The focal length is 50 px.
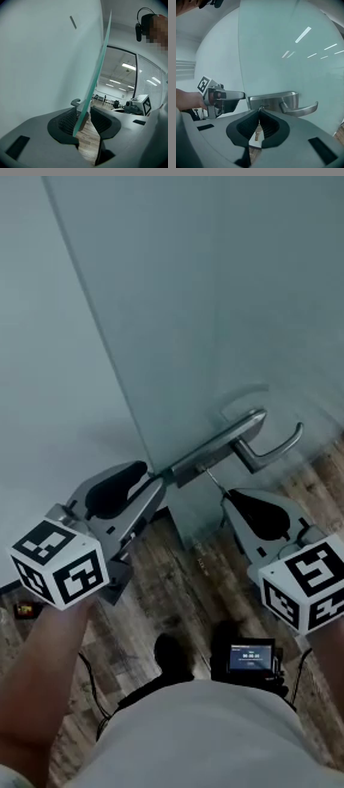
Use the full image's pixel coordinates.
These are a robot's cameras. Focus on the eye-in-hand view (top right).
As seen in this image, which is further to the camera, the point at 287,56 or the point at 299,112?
the point at 287,56

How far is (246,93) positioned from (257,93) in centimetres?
4.1

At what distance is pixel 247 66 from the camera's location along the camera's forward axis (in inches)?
6.76

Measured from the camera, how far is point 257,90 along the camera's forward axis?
17.5cm

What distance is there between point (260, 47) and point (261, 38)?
40 millimetres

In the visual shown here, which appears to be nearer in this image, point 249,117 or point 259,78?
point 249,117

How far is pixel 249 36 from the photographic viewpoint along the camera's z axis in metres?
0.16

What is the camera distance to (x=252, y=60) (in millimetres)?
167

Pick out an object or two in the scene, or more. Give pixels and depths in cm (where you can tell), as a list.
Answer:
- lever handle (302, 110): 9.3 cm
- brushed metal lock plate (274, 99): 15.1 cm
- brass key (258, 134)

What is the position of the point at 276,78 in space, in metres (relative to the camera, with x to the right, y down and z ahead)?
(0.053, -0.018, 0.162)

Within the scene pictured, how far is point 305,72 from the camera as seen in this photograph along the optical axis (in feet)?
0.48

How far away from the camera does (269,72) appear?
16.3 cm

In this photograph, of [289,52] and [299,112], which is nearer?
[299,112]

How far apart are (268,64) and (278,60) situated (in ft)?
0.12

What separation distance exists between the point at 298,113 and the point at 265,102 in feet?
0.31

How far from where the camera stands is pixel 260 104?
158mm

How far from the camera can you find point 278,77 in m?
0.16

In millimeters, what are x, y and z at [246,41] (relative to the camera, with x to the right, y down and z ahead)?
(-53, -170, 164)
